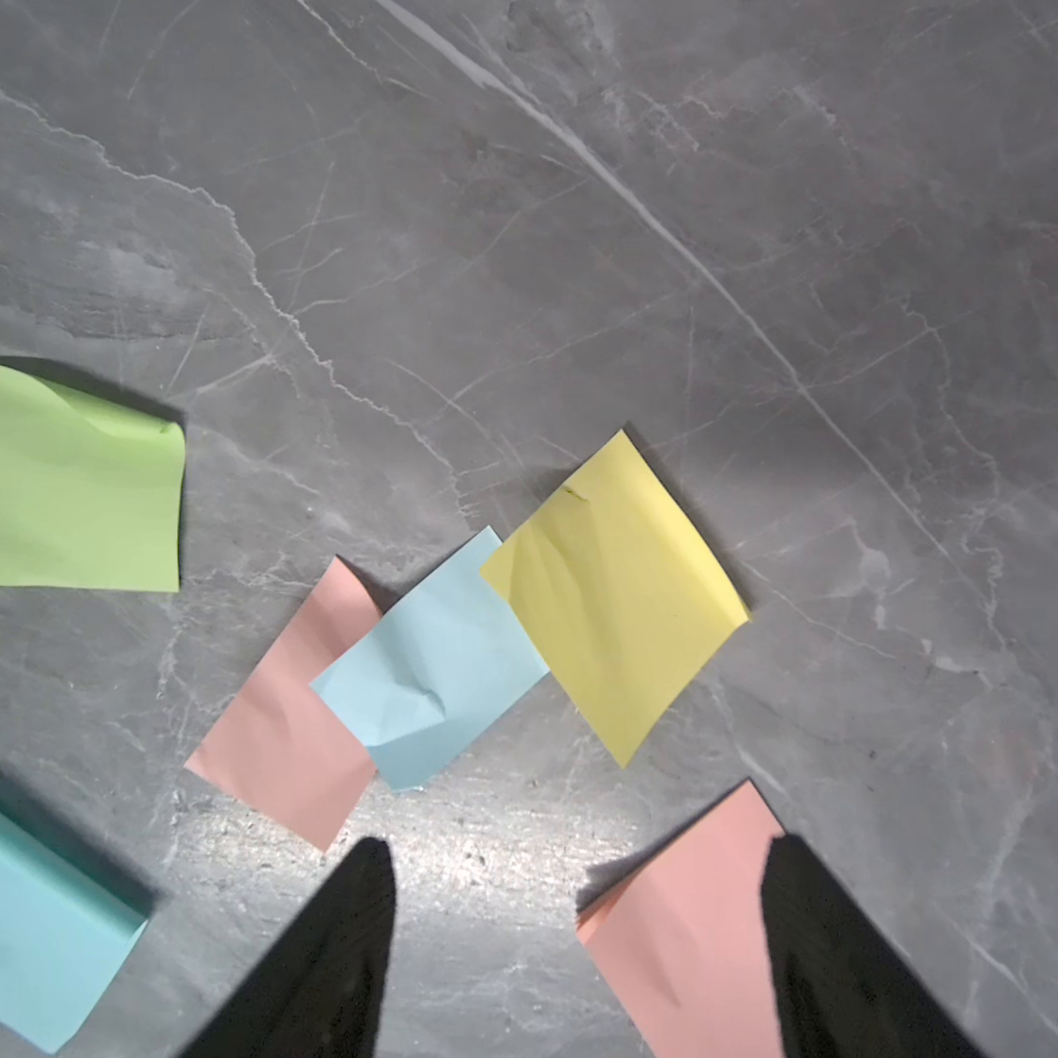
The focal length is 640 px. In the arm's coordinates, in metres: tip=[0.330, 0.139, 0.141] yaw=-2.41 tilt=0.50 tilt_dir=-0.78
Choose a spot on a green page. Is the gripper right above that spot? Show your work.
Green page: at (75, 463)
Spot straight below the gripper: (575, 693)
Error right in the picture ~ -0.181 m
Error up in the picture ~ 0.070 m
Picture right, in the arm's axes = (cos(yaw), sin(yaw)) = (cos(-2.41), sin(-2.41)) = (-0.744, -0.668)
Picture up, in the arm's axes = (-sin(yaw), cos(yaw)) = (0.668, -0.744)
Move = error right * picture right + error up * picture up = -0.181 * (-0.744, -0.668) + 0.070 * (0.668, -0.744) = (0.181, 0.069) m
Goal = tip + move = (0.330, 0.139) + (0.181, 0.069) = (0.511, 0.208) m
Length of the move = sqrt(0.181**2 + 0.069**2) = 0.194 m
Lined up (within 0.02 m)? 0.194 >= 0.02, so no
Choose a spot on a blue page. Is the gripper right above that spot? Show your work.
Blue page: at (448, 663)
Spot straight below the gripper: (575, 693)
Error right in the picture ~ -0.045 m
Error up in the picture ~ 0.005 m
Picture right, in the arm's axes = (cos(yaw), sin(yaw)) = (cos(-2.41), sin(-2.41)) = (-0.744, -0.668)
Picture up, in the arm's axes = (-sin(yaw), cos(yaw)) = (0.668, -0.744)
Move = error right * picture right + error up * picture up = -0.045 * (-0.744, -0.668) + 0.005 * (0.668, -0.744) = (0.037, 0.026) m
Goal = tip + move = (0.330, 0.139) + (0.037, 0.026) = (0.367, 0.165) m
Length of the move = sqrt(0.037**2 + 0.026**2) = 0.045 m
Lined up (within 0.02 m)? 0.045 >= 0.02, so no
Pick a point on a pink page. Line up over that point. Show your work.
Pink page: at (277, 750)
Spot straight below the gripper: (575, 693)
Error right in the picture ~ -0.097 m
Error up in the picture ~ -0.019 m
Picture right, in the arm's axes = (cos(yaw), sin(yaw)) = (cos(-2.41), sin(-2.41)) = (-0.744, -0.668)
Picture up, in the arm's axes = (-sin(yaw), cos(yaw)) = (0.668, -0.744)
Move = error right * picture right + error up * picture up = -0.097 * (-0.744, -0.668) + (-0.019) * (0.668, -0.744) = (0.059, 0.079) m
Goal = tip + move = (0.330, 0.139) + (0.059, 0.079) = (0.389, 0.218) m
Length of the move = sqrt(0.059**2 + 0.079**2) = 0.099 m
Lined up to begin with (within 0.02 m)? 0.099 >= 0.02, so no
